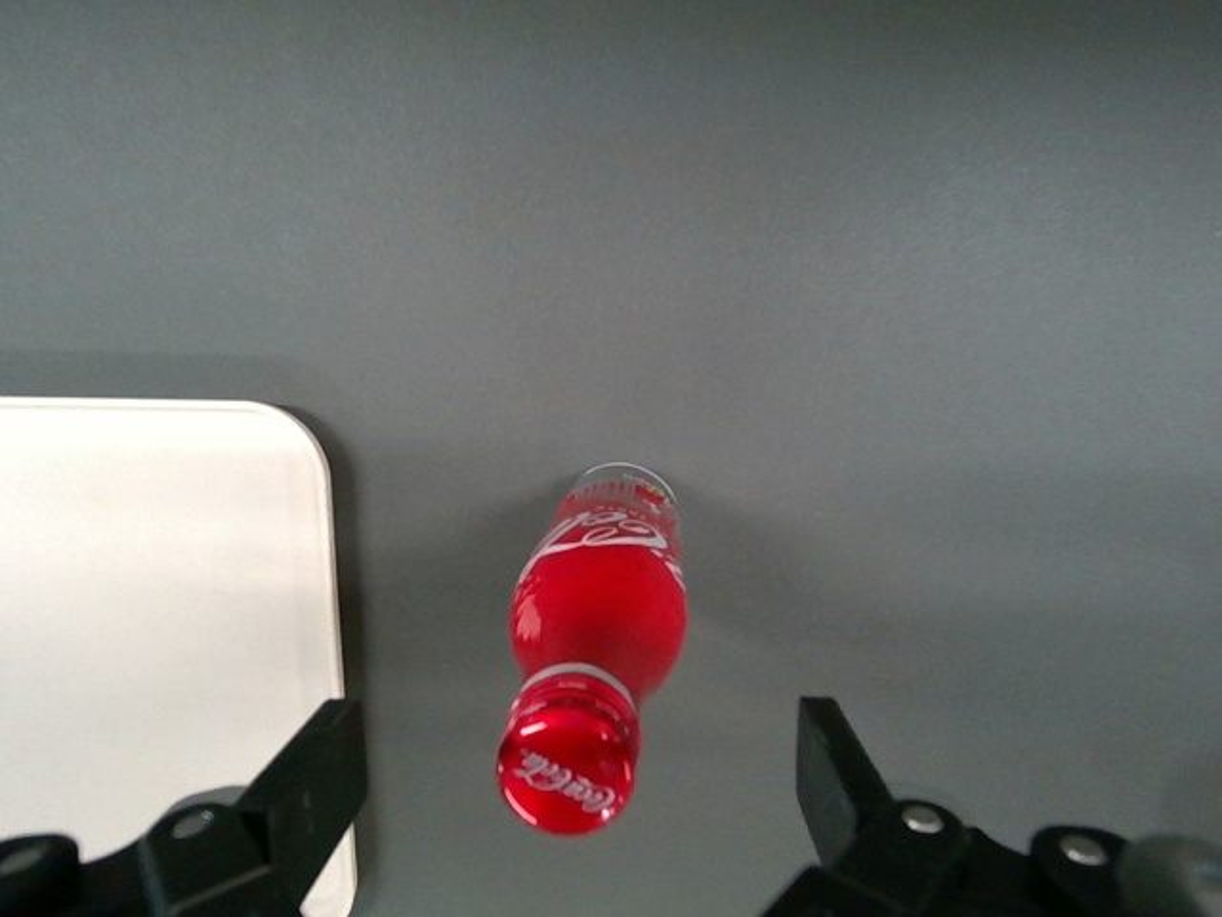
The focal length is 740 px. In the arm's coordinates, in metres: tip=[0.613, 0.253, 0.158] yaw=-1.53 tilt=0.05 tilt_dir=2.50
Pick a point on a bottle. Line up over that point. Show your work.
Bottle: pixel (594, 633)
Going straight down, the gripper lands at: (573, 712)
Offset right in the image ~ 0.002 m
Offset up in the image ~ 0.006 m
Image right, in the arm's axes = (cos(yaw), sin(yaw)) = (cos(-1.53), sin(-1.53)) = (0.041, -0.999)
Image up, in the arm's axes = (-sin(yaw), cos(yaw)) = (0.999, 0.041)
Move = offset right * image right + offset up * image up = 0.002 * (0.041, -0.999) + 0.006 * (0.999, 0.041) = (0.006, -0.002) m
New position = tip + move = (0.613, 0.253) + (0.006, -0.002) = (0.619, 0.251) m
Distance to move = sqrt(0.006**2 + (-0.002)**2) = 0.006 m
Lined up to begin with (within 0.02 m)? 0.006 < 0.02, so yes
